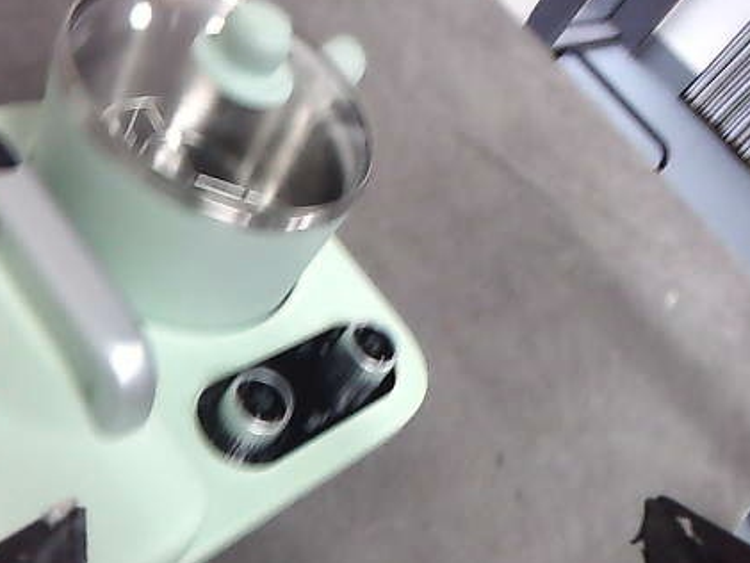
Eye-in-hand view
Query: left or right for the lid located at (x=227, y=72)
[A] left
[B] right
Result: A
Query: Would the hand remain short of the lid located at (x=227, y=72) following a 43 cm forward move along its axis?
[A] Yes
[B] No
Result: B
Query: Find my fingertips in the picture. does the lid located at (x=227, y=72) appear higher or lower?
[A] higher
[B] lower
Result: A
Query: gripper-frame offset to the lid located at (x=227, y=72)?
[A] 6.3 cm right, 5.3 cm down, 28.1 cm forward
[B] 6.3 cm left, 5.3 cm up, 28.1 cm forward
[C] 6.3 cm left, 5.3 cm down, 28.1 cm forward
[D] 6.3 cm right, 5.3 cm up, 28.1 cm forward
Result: B
